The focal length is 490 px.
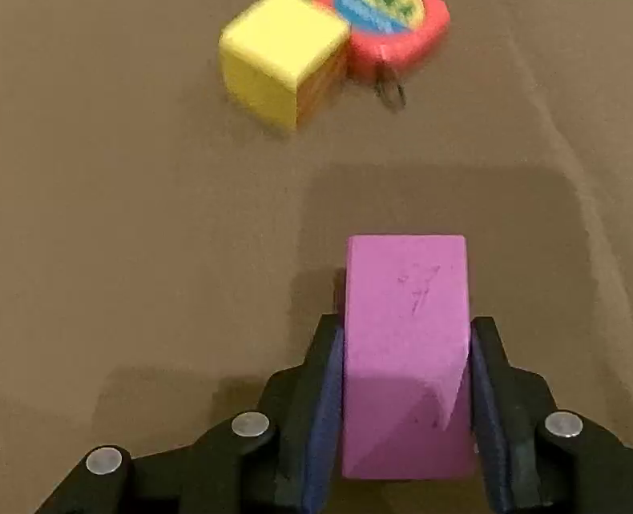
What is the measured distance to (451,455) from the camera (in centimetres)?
10.1

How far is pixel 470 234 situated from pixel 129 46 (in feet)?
0.482

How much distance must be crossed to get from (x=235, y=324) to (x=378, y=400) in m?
0.052

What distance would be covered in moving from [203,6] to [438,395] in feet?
0.553

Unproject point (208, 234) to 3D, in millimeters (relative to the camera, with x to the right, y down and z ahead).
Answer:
(-33, -6, 150)

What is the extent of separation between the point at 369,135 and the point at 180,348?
3.63 inches

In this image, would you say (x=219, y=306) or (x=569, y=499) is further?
(x=219, y=306)

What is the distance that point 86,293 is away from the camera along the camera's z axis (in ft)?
0.468

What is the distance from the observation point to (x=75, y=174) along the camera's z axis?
6.10 inches

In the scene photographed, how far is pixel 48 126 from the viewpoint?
0.160m

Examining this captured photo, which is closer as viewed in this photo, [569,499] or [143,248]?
[569,499]

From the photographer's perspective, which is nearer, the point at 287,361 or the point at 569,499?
the point at 569,499

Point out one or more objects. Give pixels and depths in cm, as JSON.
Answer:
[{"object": "yellow cube", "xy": [284, 47], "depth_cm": 14.3}, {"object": "pink block", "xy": [405, 295], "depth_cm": 11.1}, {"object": "red tape measure", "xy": [389, 15], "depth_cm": 15.9}]

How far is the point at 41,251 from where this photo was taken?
146mm

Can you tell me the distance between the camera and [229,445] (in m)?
0.079

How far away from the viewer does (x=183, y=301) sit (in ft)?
0.470

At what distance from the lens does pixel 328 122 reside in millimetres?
164

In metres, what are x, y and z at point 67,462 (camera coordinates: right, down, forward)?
(-0.077, 0.062, 0.126)
